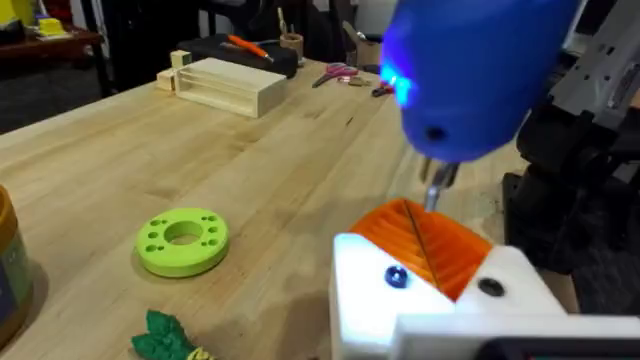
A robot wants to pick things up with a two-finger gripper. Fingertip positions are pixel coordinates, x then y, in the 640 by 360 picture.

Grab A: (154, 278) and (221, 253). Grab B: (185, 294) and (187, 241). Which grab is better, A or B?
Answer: B

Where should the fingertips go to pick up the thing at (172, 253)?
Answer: [[183, 243], [196, 290]]

